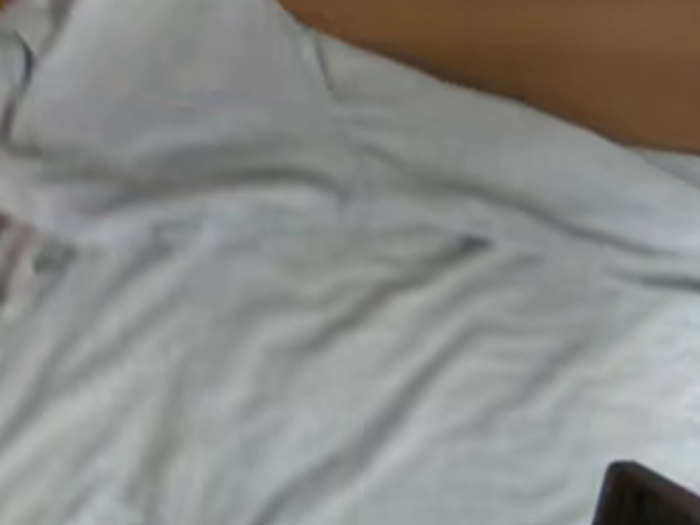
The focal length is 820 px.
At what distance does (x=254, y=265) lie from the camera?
460 millimetres

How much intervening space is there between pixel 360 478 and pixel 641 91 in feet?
0.979

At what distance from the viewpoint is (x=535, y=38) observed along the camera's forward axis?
1.728 feet

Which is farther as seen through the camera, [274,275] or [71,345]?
[274,275]

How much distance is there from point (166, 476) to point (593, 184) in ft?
1.012

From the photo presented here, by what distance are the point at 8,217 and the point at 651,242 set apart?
38.4cm

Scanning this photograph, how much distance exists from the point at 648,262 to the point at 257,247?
0.243 metres

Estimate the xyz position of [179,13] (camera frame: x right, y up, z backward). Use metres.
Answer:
(-0.095, 0.138, -0.440)

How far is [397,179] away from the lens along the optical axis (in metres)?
0.491

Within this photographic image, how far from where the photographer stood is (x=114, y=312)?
1.416 feet

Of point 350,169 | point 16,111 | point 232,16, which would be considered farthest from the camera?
point 350,169

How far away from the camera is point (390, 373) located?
1.568 ft

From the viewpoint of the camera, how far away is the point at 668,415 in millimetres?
530

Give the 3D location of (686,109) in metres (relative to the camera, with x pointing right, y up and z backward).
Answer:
(0.209, 0.098, -0.555)

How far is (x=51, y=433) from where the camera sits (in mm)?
416

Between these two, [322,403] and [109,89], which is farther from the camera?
[322,403]

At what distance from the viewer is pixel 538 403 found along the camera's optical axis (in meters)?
0.503

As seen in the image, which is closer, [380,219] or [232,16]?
[232,16]

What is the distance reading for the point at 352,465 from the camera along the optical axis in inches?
18.41

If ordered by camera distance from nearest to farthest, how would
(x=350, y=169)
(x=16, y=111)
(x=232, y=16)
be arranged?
(x=16, y=111) < (x=232, y=16) < (x=350, y=169)

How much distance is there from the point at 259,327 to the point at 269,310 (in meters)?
0.011

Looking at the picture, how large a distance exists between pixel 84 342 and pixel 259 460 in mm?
116

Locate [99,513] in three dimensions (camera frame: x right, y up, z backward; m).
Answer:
(-0.133, -0.134, -0.422)
